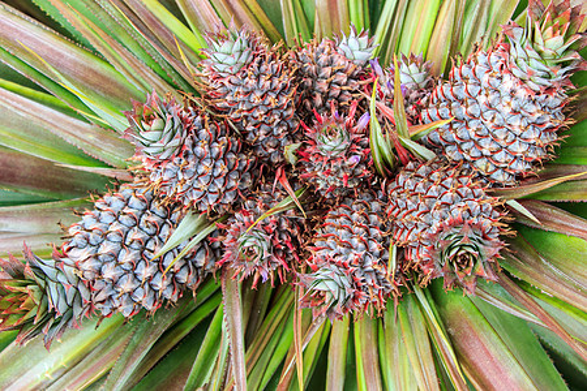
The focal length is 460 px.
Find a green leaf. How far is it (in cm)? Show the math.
Position in the image: (184, 232)
Edges: (153, 258), (205, 214)
Size in the image = sqrt((205 - 153)^2 + (258 - 214)^2) = 68 px
Actual size ≈ 5.2 cm
Distance = focal length * actual size / size in the image = 460 * 5.2 / 68 = 35.2 cm
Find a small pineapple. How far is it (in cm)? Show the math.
Position in the image: (133, 252)
Edges: (68, 230), (202, 276)
Size in the image = sqrt((202 - 68)^2 + (276 - 230)^2) = 142 px
Actual size ≈ 11.1 cm
Distance = focal length * actual size / size in the image = 460 * 11.1 / 142 = 36.0 cm
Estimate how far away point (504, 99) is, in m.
0.319
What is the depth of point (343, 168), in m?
0.351
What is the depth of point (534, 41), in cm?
30.5
